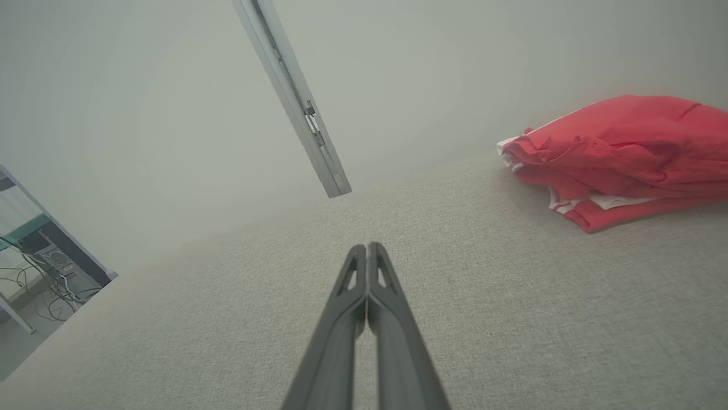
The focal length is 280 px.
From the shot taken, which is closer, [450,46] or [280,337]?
[280,337]

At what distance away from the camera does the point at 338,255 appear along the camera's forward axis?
1.035ft

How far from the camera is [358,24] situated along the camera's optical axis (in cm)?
57.4

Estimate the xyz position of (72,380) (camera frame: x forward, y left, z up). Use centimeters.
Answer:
(31.1, 34.5, -18.0)

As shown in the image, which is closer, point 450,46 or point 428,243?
point 428,243

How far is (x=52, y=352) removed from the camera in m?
0.398

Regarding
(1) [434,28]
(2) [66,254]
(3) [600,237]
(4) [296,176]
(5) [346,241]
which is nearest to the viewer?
(3) [600,237]

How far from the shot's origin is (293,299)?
0.280 metres

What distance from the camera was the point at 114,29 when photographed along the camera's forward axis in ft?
1.992

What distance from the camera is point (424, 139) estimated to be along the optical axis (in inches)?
27.13

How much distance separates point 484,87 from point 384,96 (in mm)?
222

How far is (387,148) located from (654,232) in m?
0.575

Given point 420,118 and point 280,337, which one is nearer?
point 280,337

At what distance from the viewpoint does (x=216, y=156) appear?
2.485 feet

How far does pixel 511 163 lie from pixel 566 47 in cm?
44.4

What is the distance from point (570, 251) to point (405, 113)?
21.15 inches

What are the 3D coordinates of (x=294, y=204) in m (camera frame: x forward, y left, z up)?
(0.814, 0.202, 0.069)

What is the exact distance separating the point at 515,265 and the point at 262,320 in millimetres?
231

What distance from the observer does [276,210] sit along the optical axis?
2.726ft

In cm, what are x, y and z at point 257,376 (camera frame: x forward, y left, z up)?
(22.2, 8.5, -11.8)

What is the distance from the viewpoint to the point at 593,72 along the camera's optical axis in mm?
566

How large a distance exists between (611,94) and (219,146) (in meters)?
0.935

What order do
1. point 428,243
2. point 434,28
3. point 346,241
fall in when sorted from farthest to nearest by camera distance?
point 434,28 → point 346,241 → point 428,243
